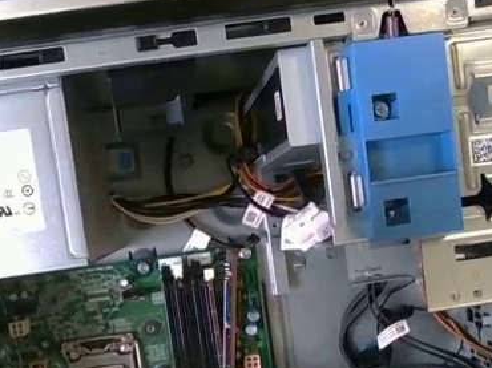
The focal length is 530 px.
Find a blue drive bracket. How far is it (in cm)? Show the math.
Location: (395, 106)
Edge pixels: (388, 38), (407, 238)
Size in pixels = √((407 - 388)² + (238 - 38)²) = 201 px
True size ≈ 8.1 cm
Distance from the camera = focal length · true size / size in pixels = 530 · 8.1 / 201 = 21.4 cm
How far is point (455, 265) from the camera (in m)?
0.23
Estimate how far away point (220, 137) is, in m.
0.38
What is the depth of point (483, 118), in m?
0.22
